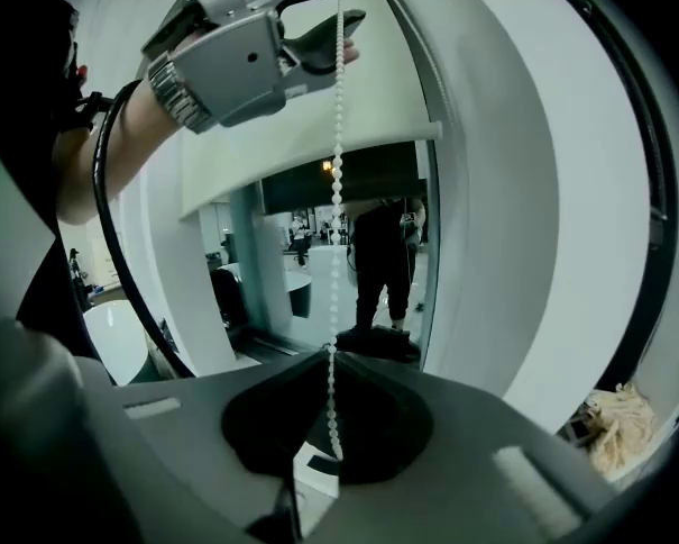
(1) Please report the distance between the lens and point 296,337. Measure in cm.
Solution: 76.4 centimetres
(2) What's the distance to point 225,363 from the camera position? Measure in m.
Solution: 0.574 metres
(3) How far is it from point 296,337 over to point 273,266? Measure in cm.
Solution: 36.9 centimetres
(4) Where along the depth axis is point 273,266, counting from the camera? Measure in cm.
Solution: 82.1 centimetres
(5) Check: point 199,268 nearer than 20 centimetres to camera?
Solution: nope
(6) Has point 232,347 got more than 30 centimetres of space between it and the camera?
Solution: yep
